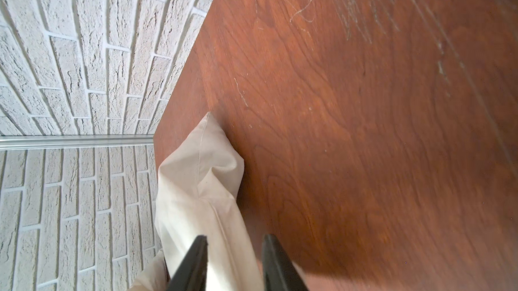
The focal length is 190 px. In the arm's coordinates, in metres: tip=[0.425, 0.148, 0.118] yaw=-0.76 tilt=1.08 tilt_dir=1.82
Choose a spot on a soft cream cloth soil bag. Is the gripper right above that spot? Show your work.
Soft cream cloth soil bag: pixel (201, 172)
Where the gripper would land: (352, 208)
Gap right in the image: about -0.129 m
Gap up in the image: about 0.015 m
Image right, in the arm's axes = (cos(yaw), sin(yaw)) = (cos(-0.76), sin(-0.76)) = (0.725, -0.689)
Image up, in the arm's axes = (-sin(yaw), cos(yaw)) = (0.689, 0.725)
Move = gap right * image right + gap up * image up = -0.129 * (0.725, -0.689) + 0.015 * (0.689, 0.725) = (-0.083, 0.100) m
Goal = tip + move = (0.425, 0.148) + (-0.083, 0.100) = (0.342, 0.248) m
Distance to move = sqrt((-0.083)^2 + 0.100^2) = 0.130 m
Lined up (within 0.02 m)? 0.130 >= 0.02, so no
